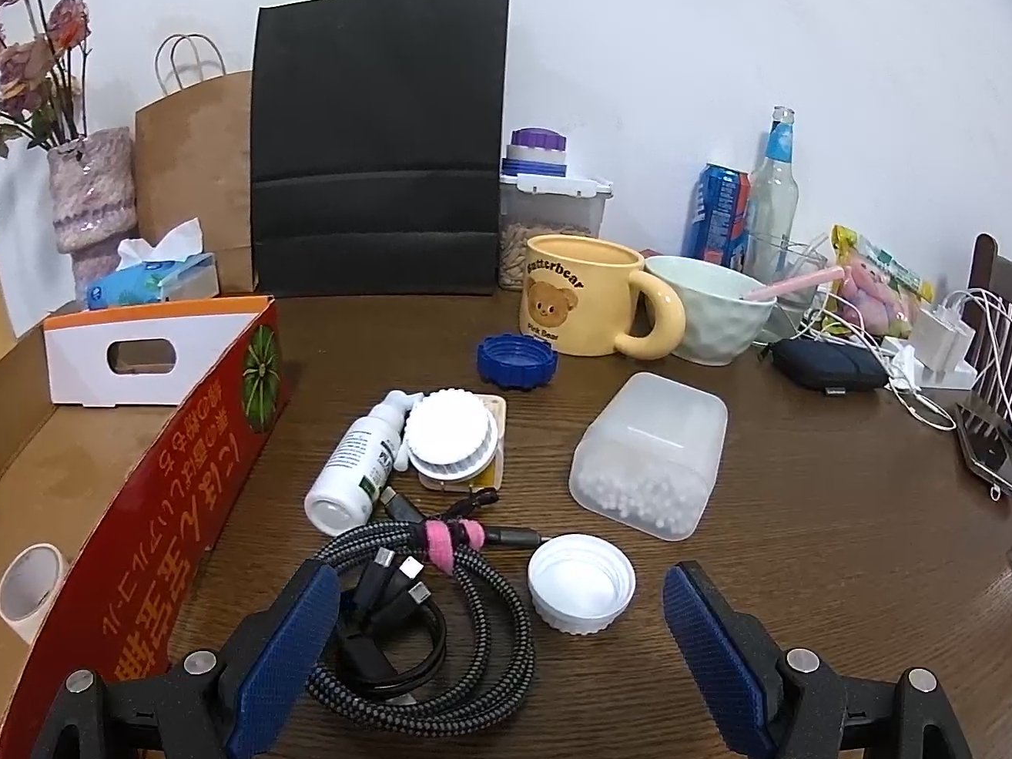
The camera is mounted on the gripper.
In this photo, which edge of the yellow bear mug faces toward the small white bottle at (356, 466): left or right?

Left.

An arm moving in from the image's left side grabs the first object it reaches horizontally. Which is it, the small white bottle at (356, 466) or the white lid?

The small white bottle.

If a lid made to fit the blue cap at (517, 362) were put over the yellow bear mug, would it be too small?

Yes.

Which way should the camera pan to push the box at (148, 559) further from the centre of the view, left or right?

Right.

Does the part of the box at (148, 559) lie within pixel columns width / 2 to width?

No.

